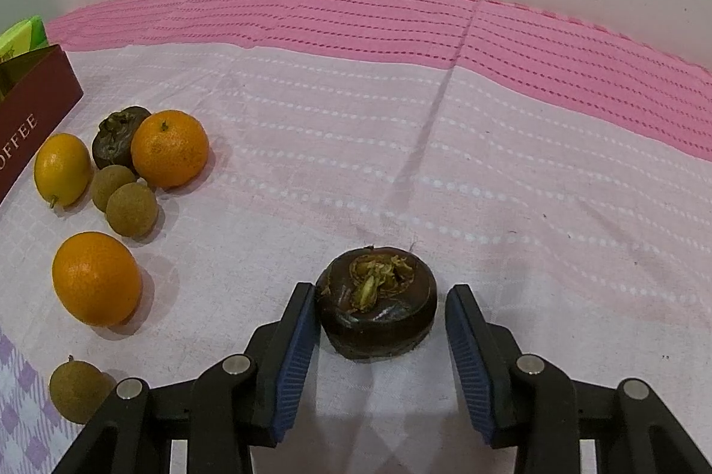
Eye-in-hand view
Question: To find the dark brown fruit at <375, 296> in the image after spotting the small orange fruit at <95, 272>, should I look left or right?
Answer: right

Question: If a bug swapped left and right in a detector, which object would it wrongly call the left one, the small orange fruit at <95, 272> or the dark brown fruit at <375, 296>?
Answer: the dark brown fruit

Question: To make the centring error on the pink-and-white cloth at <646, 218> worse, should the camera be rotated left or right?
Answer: left

